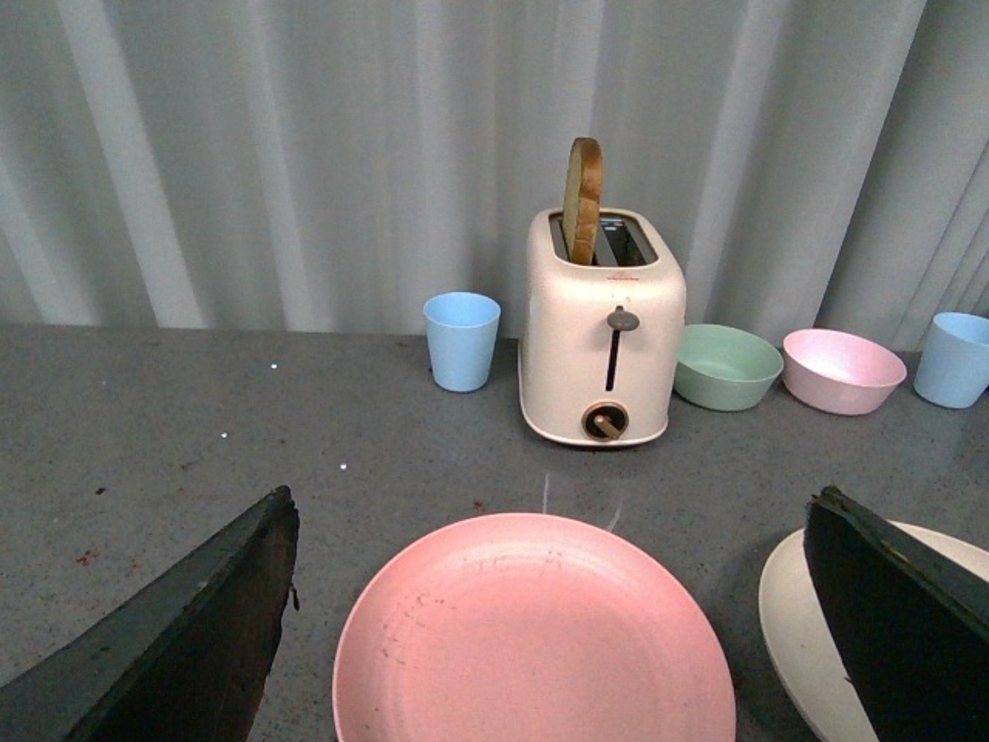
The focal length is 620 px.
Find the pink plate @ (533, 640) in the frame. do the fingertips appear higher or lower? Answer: Higher
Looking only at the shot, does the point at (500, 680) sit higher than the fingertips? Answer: No
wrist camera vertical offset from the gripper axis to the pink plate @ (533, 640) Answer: 27.8 centimeters down
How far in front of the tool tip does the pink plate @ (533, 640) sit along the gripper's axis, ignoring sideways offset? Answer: Around 18.4 centimeters
